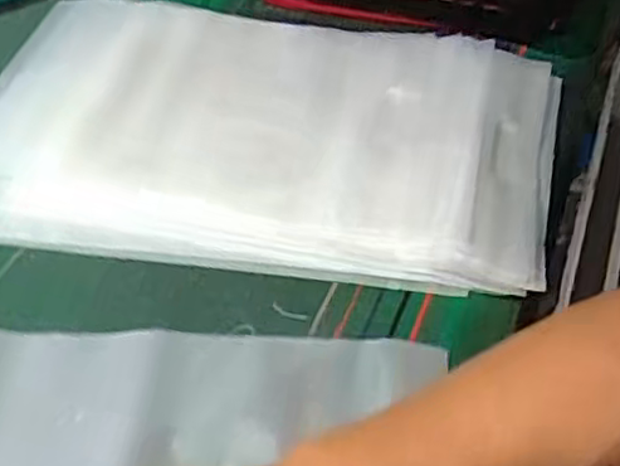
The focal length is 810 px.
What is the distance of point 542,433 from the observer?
1.181 ft

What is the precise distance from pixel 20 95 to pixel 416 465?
18.23 inches

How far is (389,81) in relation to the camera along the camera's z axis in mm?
701

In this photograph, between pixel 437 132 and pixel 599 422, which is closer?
pixel 599 422

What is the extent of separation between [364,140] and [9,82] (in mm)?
294

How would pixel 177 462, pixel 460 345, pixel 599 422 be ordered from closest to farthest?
pixel 599 422
pixel 177 462
pixel 460 345

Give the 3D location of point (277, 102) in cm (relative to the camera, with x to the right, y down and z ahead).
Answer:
(-2.7, -10.8, 67.0)

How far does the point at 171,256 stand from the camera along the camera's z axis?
1.876ft

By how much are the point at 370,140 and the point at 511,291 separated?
0.164m

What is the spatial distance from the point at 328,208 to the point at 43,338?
21.0 cm

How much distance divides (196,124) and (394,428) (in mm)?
350

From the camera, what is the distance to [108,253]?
57.6 centimetres

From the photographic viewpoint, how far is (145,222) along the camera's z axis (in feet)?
1.930

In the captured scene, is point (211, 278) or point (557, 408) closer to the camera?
point (557, 408)

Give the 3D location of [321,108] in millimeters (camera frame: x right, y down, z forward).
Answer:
(9, -102, 663)

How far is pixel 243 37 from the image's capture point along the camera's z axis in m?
0.713

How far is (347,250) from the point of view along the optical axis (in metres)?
0.570

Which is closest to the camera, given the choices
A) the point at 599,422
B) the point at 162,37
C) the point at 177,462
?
the point at 599,422

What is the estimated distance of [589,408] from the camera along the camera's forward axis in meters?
0.358

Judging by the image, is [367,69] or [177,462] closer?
[177,462]

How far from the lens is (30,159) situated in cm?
62.2

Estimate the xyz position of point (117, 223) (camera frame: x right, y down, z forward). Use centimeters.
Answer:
(-13.7, -0.7, 58.9)

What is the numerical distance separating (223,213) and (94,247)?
0.303 feet
